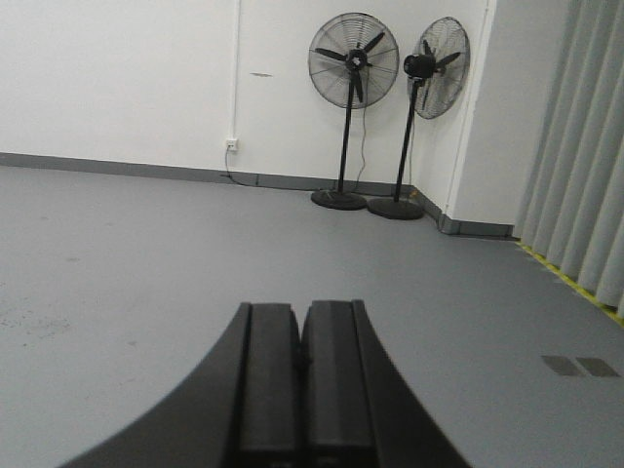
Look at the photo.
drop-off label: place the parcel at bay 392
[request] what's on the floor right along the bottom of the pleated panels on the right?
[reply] there's a yellow line on the floor along the bottom of the pleated panels.
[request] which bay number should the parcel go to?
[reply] the parcel should go to bay 392.
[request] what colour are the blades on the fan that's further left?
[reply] black
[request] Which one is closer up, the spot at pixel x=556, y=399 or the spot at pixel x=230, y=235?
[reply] the spot at pixel x=556, y=399
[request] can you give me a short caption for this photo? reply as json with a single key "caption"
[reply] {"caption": "a mostly empty room with two pedestal fans standing by the wall"}
